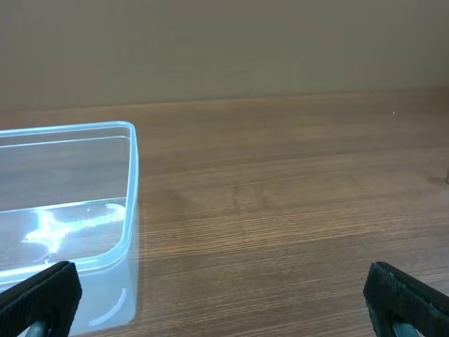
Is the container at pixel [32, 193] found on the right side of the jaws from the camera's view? no
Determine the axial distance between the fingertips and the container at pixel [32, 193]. 25 cm
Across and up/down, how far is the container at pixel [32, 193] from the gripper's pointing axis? 24 cm to the left / 12 cm down
